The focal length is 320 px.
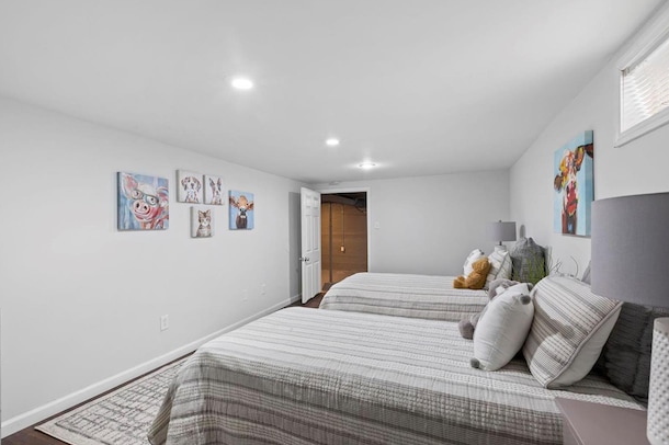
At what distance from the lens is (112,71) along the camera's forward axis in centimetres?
174

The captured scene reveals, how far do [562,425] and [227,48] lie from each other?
2.08 m

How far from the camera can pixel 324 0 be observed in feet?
4.01

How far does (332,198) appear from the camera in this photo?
713cm

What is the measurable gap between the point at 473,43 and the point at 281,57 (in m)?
0.94

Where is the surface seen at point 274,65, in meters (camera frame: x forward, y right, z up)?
(1.71, -0.32, 0.85)

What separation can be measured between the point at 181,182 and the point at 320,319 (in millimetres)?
2190

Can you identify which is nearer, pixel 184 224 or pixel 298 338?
pixel 298 338

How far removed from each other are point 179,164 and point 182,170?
0.07 meters

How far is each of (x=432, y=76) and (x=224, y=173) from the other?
298cm

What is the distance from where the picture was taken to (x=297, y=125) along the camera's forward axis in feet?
8.98

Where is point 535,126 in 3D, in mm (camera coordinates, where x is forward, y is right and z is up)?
(2911, 1813, 865)

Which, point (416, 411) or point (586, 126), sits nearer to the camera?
point (416, 411)

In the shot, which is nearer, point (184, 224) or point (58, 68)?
point (58, 68)

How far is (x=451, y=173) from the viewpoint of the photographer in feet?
17.8

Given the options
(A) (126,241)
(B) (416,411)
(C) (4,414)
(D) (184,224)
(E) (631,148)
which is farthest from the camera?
(D) (184,224)

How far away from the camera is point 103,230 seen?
2.66 m

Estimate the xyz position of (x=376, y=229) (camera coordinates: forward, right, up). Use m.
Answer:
(5.96, 0.78, -0.14)

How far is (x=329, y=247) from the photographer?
7673mm

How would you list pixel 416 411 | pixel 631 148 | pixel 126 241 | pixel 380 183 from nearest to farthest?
pixel 416 411 < pixel 631 148 < pixel 126 241 < pixel 380 183

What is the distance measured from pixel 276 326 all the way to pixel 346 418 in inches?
35.8

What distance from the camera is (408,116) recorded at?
2.58m

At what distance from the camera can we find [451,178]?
215 inches
